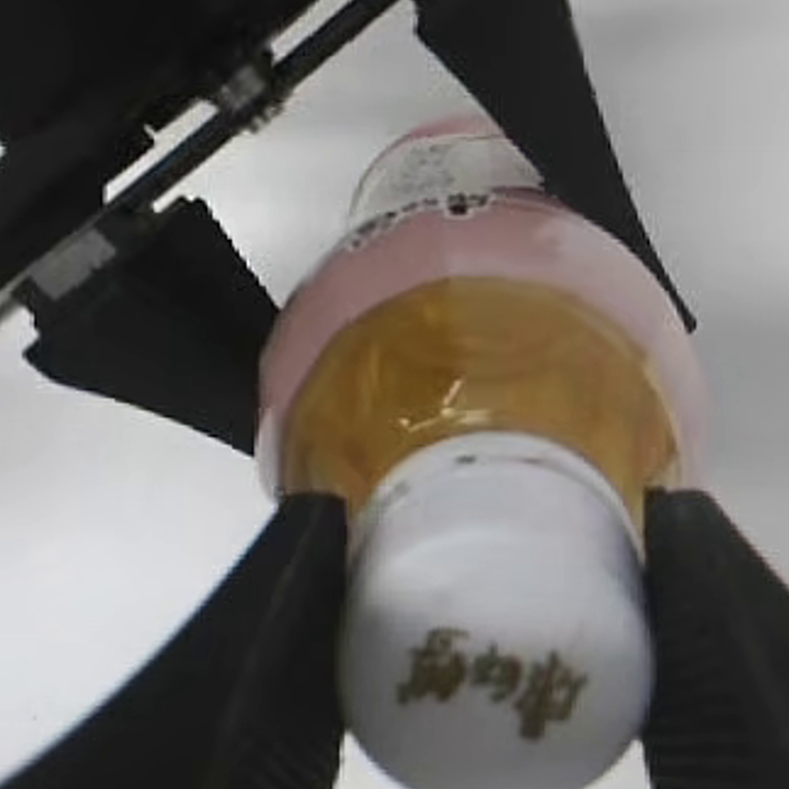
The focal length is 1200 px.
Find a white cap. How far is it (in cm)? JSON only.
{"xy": [497, 650], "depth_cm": 10.4}
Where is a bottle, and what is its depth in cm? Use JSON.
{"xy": [482, 374], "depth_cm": 13.0}
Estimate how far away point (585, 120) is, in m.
0.17
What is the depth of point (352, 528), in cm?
11.7
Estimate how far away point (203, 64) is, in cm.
17.3
